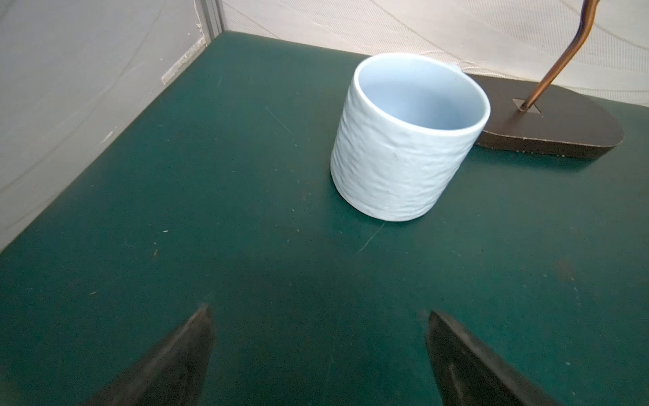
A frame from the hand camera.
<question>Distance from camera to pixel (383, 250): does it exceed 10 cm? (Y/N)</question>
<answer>Y</answer>
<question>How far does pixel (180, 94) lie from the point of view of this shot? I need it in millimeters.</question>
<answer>272 mm</answer>
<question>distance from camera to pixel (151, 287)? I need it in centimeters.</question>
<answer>14.9 cm</answer>
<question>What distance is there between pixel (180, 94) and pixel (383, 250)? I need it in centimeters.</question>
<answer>28.3 cm</answer>
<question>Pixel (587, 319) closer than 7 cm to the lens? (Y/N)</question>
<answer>N</answer>
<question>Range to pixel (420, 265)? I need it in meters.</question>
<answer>0.172 m</answer>
